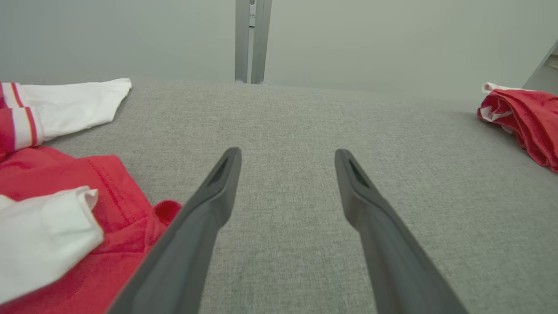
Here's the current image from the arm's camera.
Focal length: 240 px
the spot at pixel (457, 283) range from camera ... 6.3 inches.
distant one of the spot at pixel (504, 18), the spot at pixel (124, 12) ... The spot at pixel (504, 18).
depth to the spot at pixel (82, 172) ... 6.4 inches.
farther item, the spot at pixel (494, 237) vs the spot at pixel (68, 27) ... The spot at pixel (68, 27).
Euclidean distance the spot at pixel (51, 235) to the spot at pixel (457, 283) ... 9.5 inches.
